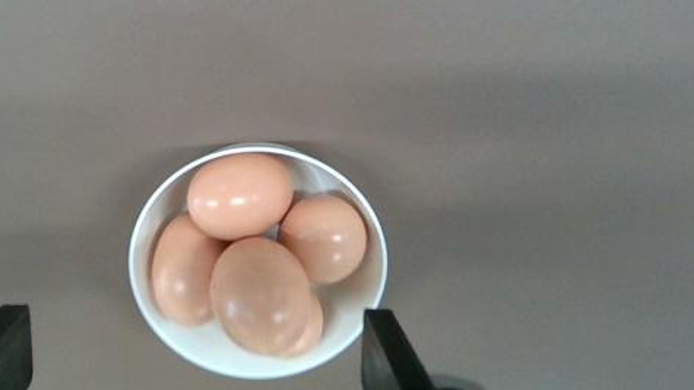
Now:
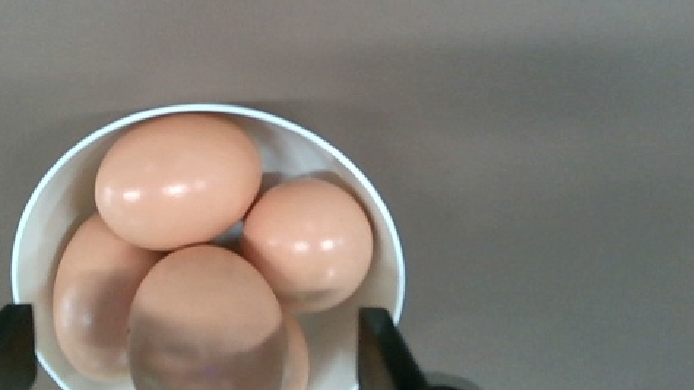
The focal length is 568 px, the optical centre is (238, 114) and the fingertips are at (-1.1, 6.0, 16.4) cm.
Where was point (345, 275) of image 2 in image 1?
[348, 258]
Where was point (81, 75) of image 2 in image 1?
[170, 121]
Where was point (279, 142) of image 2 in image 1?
[306, 170]
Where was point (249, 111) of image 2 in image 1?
[286, 151]
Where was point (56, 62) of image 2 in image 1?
[153, 112]
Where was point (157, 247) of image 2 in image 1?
[226, 238]
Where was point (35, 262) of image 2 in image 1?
[142, 245]
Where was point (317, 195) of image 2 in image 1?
[330, 206]
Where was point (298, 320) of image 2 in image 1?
[316, 291]
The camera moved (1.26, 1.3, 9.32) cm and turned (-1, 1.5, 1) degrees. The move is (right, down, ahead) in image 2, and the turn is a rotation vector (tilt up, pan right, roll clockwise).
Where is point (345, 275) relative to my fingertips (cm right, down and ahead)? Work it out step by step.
Match in image 1: (348, 258)
Lens distortion: small
Corrected for the turn = (348, 258) rotated by (1, -1.5, -1) degrees = (335, 245)
Shift in y = 245 - 275 = -30 px
Pixels from centre = 245 - 114 = 131 px
Depth = (focal length * move down - pixels from centre * move ahead) / shift = (568 * 1.3 - 131 * 9.32) / (-30) = (738.4 - 1220.92) / (-30) = -482.52 / (-30) = 16.1 cm
Right of the camera = (x - centre x) * depth / focal length = (345 - 238) * 16.1 / 568 = 3.0 cm
Down from the camera = (y - centre y) * depth / focal length = (275 - 114) * 16.1 / 568 = 4.6 cm
Offset = (right, down, depth) - fingertips = (3.0, 4.6, 16.1) - (-1.1, 6.0, 16.4) = (4.1, -1.4, -0.3) cm
Would the fingertips close on that exact spot? maybe
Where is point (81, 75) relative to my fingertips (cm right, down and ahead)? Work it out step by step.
Match in image 1: (170, 121)
Lens distortion: small
Corrected for the turn = (170, 121) rotated by (1, -1.5, -1) degrees = (155, 112)
Shift in x = 155 - 81 = 74 px
Pixels from centre = 155 - 238 = -83 px
Depth = (focal length * move right - pixels from centre * move ahead) / shift = (568 * 1.26 - (-83) * 9.32) / 74 = (715.68 - (-773.56)) / 74 = 1489.24 / 74 = 20.1 cm
Right of the camera = (x - centre x) * depth / focal length = (81 - 238) * 20.1 / 568 = -5.6 cm
Down from the camera = (y - centre y) * depth / focal length = (75 - 114) * 20.1 / 568 = -1.4 cm
Offset = (right, down, depth) - fingertips = (-5.6, -1.4, 20.1) - (-1.1, 6.0, 16.4) = (-4.5, -7.4, 3.7) cm
Would the fingertips close on that exact spot? no
